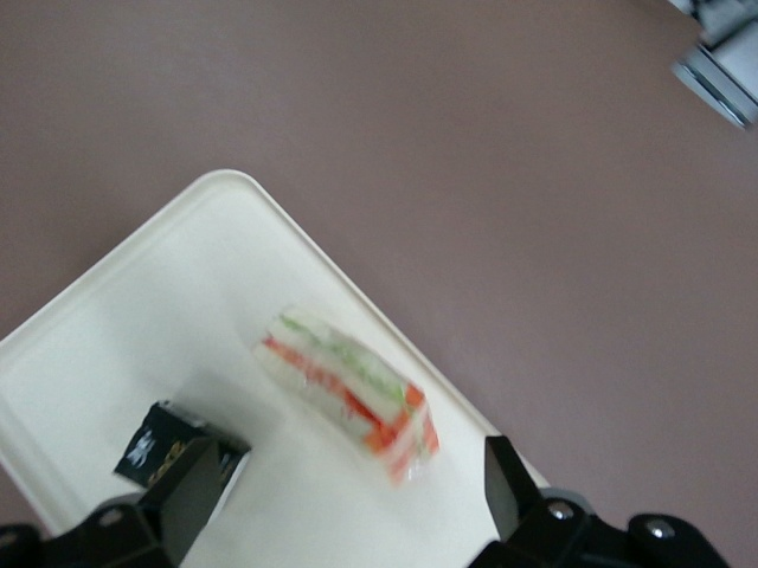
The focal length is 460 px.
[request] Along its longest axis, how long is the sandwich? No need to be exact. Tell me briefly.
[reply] Somewhere around 0.15 m.
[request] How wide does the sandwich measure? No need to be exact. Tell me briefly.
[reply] Close to 0.05 m.
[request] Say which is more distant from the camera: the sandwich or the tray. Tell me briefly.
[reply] That would be the tray.
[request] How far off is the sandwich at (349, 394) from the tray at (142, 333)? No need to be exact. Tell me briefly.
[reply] It comes to 0.19 m.
